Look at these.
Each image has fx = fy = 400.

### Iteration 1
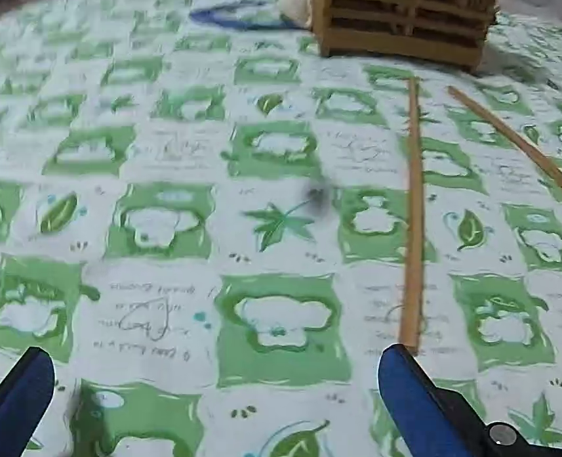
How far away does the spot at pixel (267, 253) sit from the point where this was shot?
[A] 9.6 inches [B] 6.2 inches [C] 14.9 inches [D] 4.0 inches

[B] 6.2 inches

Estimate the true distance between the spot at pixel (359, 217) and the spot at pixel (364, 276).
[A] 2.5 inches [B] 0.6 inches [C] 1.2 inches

[C] 1.2 inches

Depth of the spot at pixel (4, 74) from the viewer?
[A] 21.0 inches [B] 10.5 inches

[B] 10.5 inches

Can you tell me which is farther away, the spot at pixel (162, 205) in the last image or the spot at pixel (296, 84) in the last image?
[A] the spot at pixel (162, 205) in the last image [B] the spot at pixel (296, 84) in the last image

[B] the spot at pixel (296, 84) in the last image


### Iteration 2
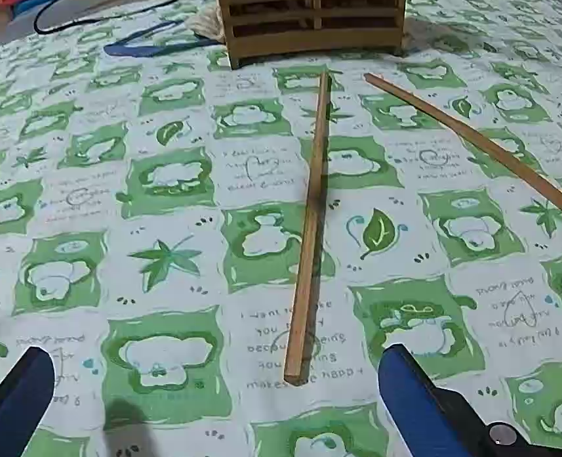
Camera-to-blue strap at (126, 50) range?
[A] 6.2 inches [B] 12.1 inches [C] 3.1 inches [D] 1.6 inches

[B] 12.1 inches

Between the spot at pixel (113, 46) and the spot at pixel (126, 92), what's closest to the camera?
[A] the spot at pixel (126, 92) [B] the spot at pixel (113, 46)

[A] the spot at pixel (126, 92)

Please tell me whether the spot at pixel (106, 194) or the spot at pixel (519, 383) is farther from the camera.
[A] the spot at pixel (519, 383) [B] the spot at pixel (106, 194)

[B] the spot at pixel (106, 194)

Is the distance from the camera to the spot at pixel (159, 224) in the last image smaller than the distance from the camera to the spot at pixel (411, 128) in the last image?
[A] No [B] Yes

[B] Yes

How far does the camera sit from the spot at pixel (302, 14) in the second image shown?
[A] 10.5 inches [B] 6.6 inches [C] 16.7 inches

[A] 10.5 inches

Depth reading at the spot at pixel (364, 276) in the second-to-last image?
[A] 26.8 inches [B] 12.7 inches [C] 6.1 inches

[C] 6.1 inches

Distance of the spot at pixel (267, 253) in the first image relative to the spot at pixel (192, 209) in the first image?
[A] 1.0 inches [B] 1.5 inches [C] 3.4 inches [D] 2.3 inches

[B] 1.5 inches

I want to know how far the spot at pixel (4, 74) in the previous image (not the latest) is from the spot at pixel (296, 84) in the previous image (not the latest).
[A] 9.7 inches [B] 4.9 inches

[A] 9.7 inches

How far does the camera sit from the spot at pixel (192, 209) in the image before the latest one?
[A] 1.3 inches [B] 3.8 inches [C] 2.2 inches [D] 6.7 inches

[D] 6.7 inches

